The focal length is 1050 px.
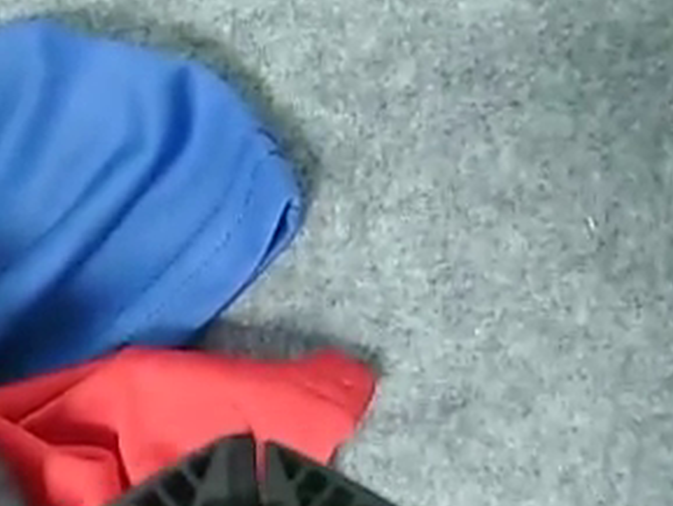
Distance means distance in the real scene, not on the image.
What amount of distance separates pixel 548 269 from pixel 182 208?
0.294 ft

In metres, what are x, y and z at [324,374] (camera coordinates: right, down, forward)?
(-0.003, 0.028, 0.244)

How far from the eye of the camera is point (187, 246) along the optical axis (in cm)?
25.6

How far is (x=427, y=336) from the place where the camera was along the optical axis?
256 millimetres

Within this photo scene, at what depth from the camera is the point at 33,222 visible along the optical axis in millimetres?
261

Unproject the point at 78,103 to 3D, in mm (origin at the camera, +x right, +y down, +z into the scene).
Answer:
(-62, -36, 253)

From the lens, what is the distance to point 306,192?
0.850 feet

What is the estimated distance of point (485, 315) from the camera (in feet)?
0.835

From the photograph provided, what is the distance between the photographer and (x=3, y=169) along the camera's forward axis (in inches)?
10.25

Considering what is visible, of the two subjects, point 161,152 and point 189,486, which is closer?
point 189,486

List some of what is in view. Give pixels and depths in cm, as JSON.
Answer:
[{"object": "blue shirt", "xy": [50, 208], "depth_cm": 25.9}]

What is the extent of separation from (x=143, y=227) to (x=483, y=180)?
8.4 cm

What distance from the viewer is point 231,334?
10.29 inches

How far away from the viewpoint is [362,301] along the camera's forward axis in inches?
10.15

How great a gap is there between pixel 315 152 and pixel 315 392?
0.197ft

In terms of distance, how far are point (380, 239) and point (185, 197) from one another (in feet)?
0.160

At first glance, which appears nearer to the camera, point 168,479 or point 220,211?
point 168,479
